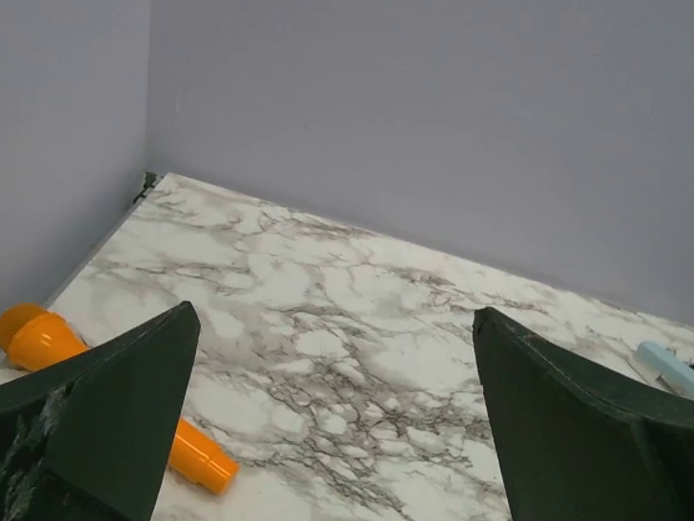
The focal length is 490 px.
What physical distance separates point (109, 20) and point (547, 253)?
2.114 feet

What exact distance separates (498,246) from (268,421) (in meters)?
0.458

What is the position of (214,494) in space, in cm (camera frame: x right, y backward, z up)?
(-10.2, -37.7, -18.0)

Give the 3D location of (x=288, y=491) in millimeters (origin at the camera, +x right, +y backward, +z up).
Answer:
(-47, -394, -186)

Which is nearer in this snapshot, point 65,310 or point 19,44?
point 19,44

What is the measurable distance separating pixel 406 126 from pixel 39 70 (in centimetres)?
41.3

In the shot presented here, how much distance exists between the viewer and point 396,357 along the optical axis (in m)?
0.545

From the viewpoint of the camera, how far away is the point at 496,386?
0.417 ft

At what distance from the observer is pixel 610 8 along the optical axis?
0.541 metres

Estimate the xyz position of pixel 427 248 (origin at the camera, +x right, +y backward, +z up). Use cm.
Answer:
(12.4, -75.3, 1.9)

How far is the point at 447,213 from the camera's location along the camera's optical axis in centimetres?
71.6

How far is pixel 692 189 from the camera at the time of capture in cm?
65.7

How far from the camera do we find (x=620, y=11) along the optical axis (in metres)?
0.541

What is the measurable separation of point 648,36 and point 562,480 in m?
0.635

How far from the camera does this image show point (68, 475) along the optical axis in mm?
83

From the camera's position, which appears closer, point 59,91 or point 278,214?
point 59,91

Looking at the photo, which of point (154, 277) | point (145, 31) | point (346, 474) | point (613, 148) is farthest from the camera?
point (613, 148)

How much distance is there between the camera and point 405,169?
683 millimetres

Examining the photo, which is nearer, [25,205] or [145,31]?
[25,205]

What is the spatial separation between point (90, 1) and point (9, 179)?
188 mm

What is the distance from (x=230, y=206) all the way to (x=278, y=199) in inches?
3.07

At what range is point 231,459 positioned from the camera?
0.403 metres

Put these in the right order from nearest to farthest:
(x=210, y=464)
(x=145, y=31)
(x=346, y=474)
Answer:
(x=210, y=464), (x=346, y=474), (x=145, y=31)
